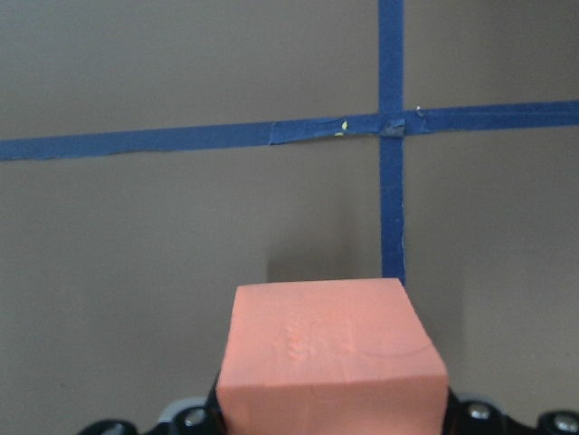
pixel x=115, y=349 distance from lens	19.5cm
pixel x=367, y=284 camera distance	15.6cm
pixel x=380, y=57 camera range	17.1cm
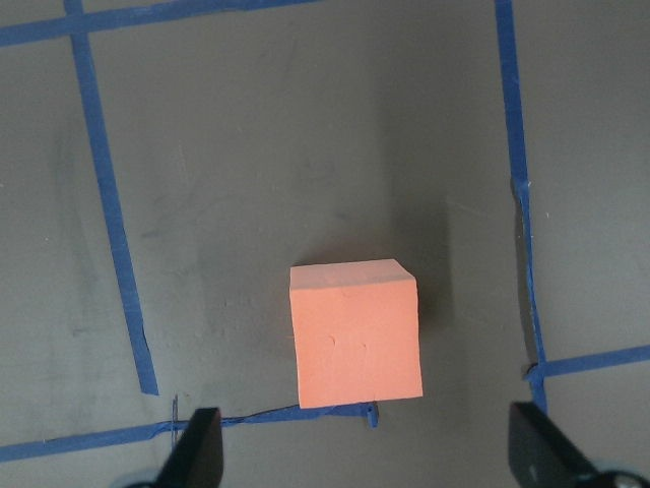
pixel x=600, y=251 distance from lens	28.6cm
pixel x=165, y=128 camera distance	26.4cm
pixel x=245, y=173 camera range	26.9cm
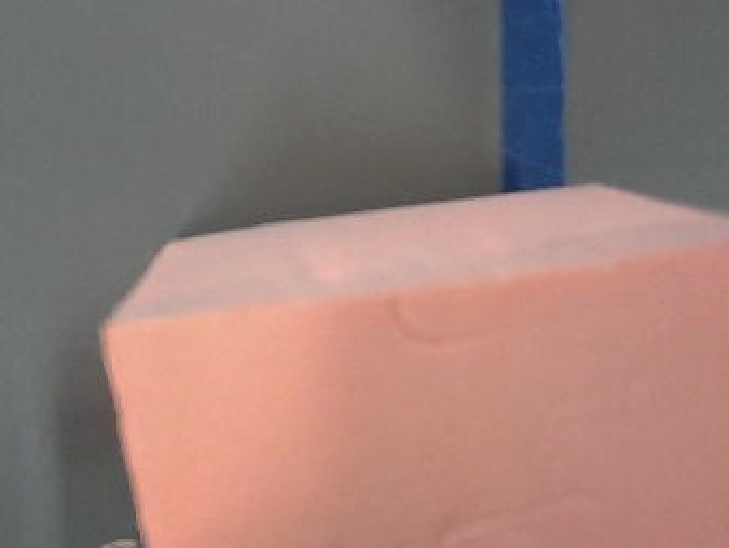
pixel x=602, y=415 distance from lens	9.3cm
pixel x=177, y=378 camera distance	8.8cm
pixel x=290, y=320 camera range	8.8cm
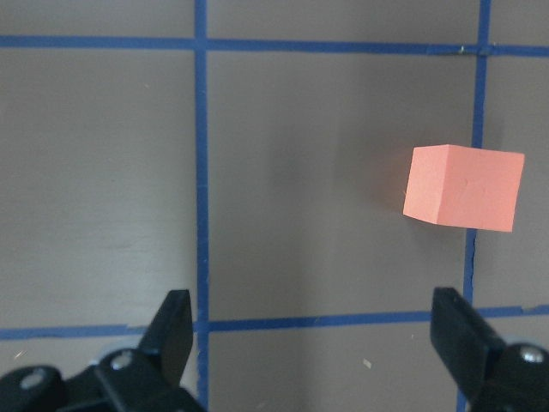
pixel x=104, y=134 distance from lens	32.8cm
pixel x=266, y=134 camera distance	34.0cm
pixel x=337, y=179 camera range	34.9cm
